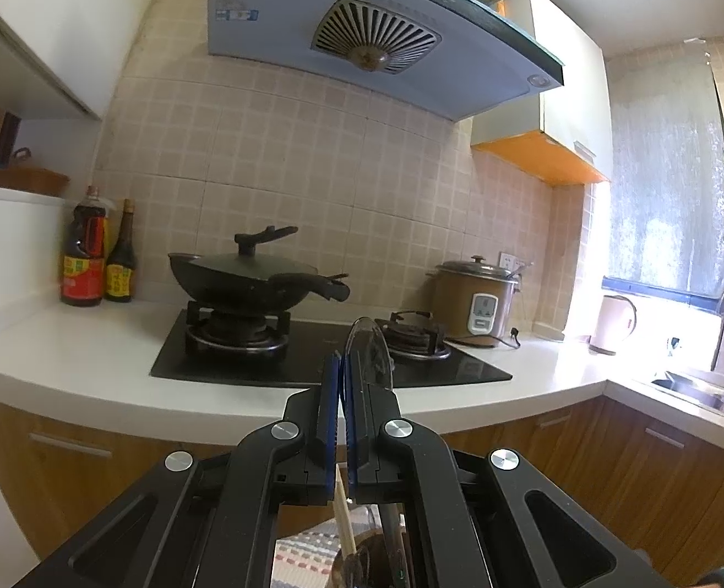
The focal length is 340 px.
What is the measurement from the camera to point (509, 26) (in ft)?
1.86

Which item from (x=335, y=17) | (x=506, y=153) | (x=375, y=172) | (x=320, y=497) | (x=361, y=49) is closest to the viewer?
(x=320, y=497)

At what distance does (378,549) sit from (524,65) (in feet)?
3.21

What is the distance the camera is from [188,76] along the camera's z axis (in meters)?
0.75

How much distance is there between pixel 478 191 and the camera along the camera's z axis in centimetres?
121.4

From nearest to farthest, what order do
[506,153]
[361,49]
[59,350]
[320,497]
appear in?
[320,497] < [59,350] < [361,49] < [506,153]

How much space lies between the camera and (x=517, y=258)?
1352 millimetres

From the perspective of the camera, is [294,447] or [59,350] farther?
[59,350]

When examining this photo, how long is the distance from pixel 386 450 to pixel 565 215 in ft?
5.23

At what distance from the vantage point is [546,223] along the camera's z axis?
1.40m

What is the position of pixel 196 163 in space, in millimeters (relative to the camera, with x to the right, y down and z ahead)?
(-465, -366, 825)

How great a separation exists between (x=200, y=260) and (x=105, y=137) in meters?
0.59

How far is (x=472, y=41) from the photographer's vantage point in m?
0.61

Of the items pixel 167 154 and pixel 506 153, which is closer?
pixel 167 154

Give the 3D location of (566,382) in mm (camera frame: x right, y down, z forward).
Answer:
(526, 229, 735)

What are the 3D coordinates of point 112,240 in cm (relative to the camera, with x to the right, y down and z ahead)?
(-66.6, -13.8, 72.1)

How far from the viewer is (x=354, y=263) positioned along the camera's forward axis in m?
1.07

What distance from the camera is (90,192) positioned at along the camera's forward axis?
1.958 ft

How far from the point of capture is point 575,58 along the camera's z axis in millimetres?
902

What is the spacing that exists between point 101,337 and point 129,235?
0.37 m

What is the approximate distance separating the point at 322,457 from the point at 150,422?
1.309 ft

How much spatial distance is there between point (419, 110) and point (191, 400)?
111.7 centimetres

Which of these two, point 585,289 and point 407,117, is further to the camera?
point 585,289
